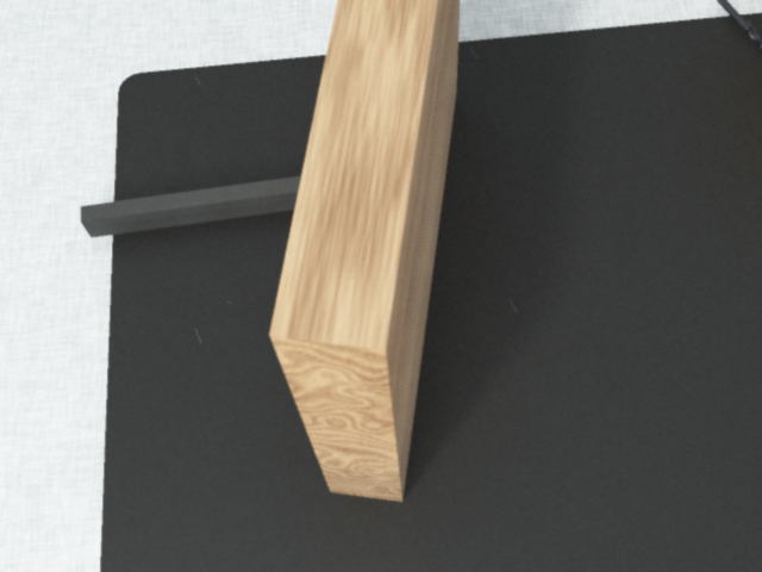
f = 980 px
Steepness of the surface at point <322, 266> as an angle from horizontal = 0°
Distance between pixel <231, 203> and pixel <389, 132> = 7.9 inches
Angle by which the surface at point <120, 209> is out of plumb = 89°
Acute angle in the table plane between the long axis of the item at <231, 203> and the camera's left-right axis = 8°
